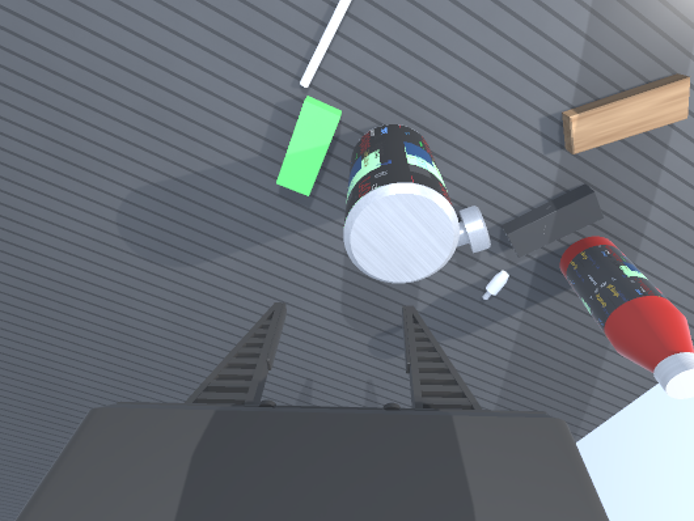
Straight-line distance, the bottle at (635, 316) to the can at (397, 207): 20 centimeters.
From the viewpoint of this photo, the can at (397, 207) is 21 centimeters away.
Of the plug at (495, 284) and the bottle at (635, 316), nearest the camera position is the bottle.
